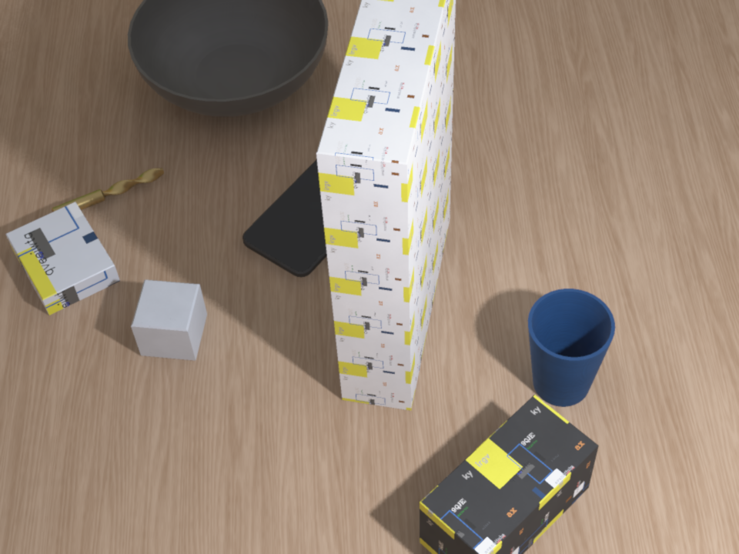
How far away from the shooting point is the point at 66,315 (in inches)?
44.02

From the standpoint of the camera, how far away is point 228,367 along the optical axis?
108.0cm

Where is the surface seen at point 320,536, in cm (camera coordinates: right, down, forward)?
(-3.9, 20.5, 98.5)

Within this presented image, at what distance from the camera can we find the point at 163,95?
3.941 feet

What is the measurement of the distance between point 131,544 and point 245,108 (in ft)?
1.417

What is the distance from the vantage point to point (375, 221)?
2.784ft

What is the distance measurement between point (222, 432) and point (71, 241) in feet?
0.784

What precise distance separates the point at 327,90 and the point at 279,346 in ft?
1.019

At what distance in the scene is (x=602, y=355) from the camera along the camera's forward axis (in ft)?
3.212

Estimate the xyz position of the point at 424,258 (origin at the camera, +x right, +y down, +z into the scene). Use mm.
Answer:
(43, -14, 984)

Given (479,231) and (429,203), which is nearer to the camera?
(429,203)

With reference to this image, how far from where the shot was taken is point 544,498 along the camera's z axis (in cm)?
91.8

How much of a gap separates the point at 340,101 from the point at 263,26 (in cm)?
51.5

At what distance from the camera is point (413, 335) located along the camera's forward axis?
3.226 feet

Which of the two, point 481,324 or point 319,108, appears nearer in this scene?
point 481,324

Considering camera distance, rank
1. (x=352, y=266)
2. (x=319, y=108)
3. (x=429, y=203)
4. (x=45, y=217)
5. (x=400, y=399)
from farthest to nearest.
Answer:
(x=319, y=108) → (x=45, y=217) → (x=400, y=399) → (x=429, y=203) → (x=352, y=266)

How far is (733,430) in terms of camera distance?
3.370ft

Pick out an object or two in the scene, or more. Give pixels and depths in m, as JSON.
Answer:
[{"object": "cup", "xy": [568, 335], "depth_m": 1.045}]
